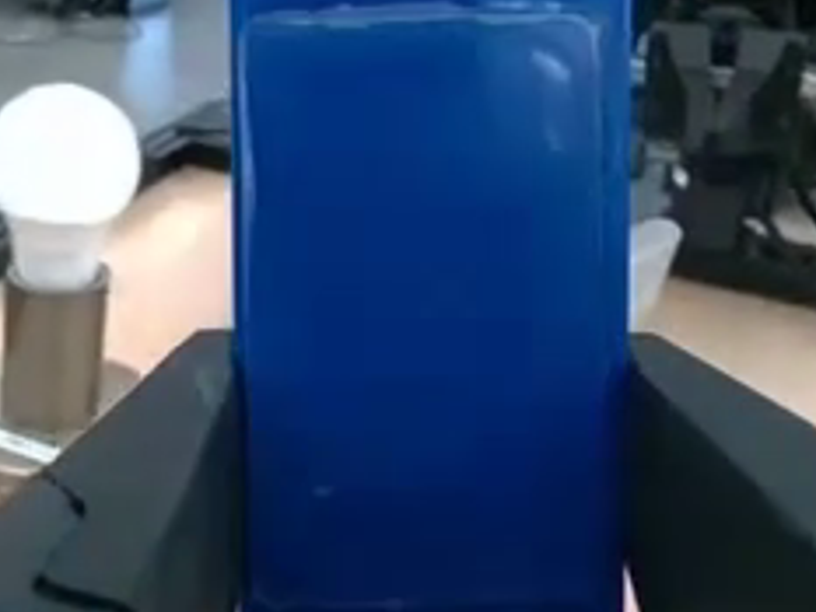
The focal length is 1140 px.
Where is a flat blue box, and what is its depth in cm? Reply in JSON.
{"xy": [436, 306], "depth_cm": 9.7}
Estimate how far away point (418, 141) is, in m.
0.10
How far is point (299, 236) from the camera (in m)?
0.10
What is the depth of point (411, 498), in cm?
9.7
